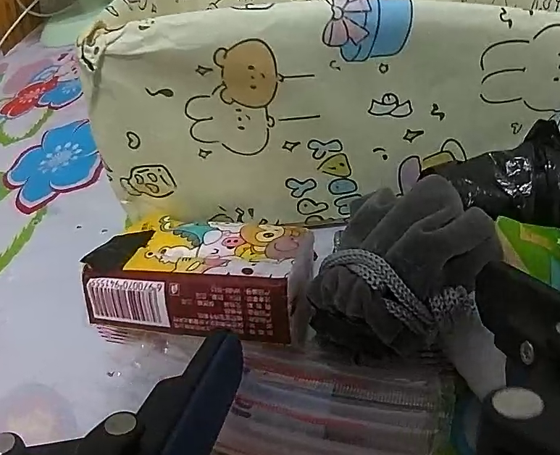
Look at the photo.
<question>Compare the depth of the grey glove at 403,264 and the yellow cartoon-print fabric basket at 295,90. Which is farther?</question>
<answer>The yellow cartoon-print fabric basket</answer>
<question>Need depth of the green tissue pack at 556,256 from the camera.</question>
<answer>12.3 cm</answer>
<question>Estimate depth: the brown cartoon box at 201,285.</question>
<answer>13.0 cm</answer>
